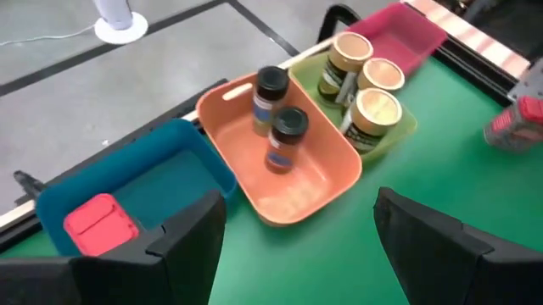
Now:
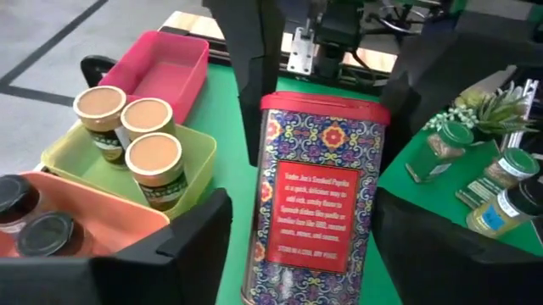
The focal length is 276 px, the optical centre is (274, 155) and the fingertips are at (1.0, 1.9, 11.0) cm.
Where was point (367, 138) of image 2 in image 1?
out of view
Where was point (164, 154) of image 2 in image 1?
[386, 111]
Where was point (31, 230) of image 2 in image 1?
[285, 113]
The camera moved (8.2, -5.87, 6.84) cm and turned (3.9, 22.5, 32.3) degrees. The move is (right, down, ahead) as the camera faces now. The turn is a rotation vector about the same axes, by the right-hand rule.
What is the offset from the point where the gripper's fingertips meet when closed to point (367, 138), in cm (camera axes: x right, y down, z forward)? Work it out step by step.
In image 1: out of view, so can't triangulate
Depth by eye ≈ 9.3 cm
Right of the camera = (x - centre x) · depth / focal length = (367 - 274) · 9.3 / 276 = 3.1 cm
Down from the camera = (y - centre y) · depth / focal length = (138 - 155) · 9.3 / 276 = -0.6 cm
Offset = (right, down, depth) - fingertips = (3.1, -0.6, 9.3) - (1.0, 1.9, 11.0) = (2.1, -2.5, -1.7) cm
Between the fingers? no
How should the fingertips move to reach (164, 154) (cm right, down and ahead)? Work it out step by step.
In image 1: (386, 111)
Lens distortion: small
Without the rotation = (386, 111) rotated by (-3.9, -22.5, -32.3) degrees = (244, 111)
Disparity in x = 244 - 164 = 80 px
Pixels from centre = 244 - 274 = -30 px
Depth = (focal length · move right - pixels from centre · move ahead) / disparity = (276 · 8.2 - (-30) · 6.84) / 80 = (2263.2 - (-205.2)) / 80 = 2468.4 / 80 = 30.9 cm
Right of the camera = (x - centre x) · depth / focal length = (164 - 274) · 30.9 / 276 = -12.3 cm
Down from the camera = (y - centre y) · depth / focal length = (154 - 155) · 30.9 / 276 = -0.1 cm
Offset = (right, down, depth) - fingertips = (-12.3, -0.1, 30.9) - (1.0, 1.9, 11.0) = (-13.3, -2.0, 19.9) cm
Between the fingers? no
